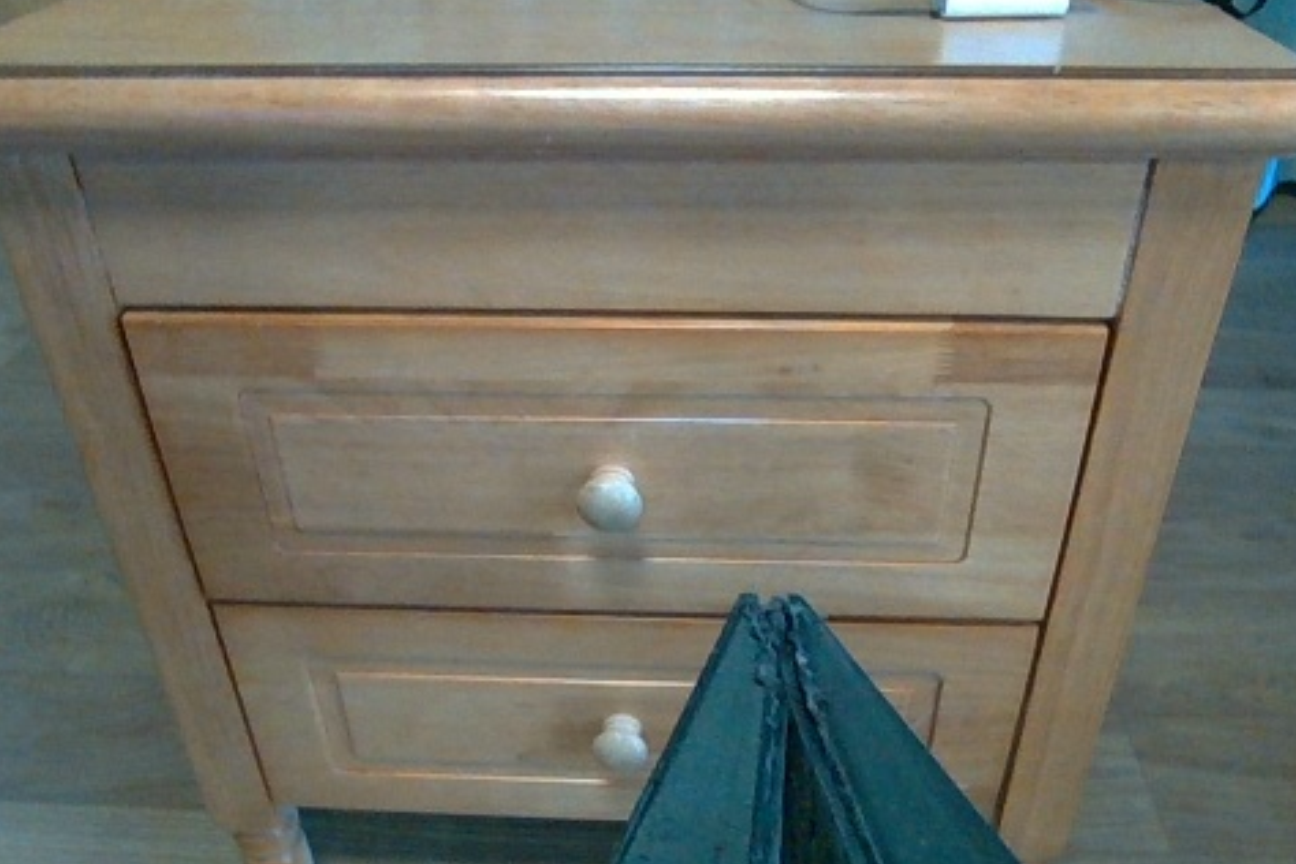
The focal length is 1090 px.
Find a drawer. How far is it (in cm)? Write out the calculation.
Location: (359, 457)
Opposite edges: (165, 457), (1076, 472)
Size in pixels = √((1076 − 165)² + (472 − 457)²) = 911 px
True size ≈ 37.0 cm
Distance = focal length × true size ÷ size in pixels = 1090 × 37.0 ÷ 911 = 44.3 cm
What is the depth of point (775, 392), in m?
0.414
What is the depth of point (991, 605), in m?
0.466
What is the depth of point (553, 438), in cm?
43.2
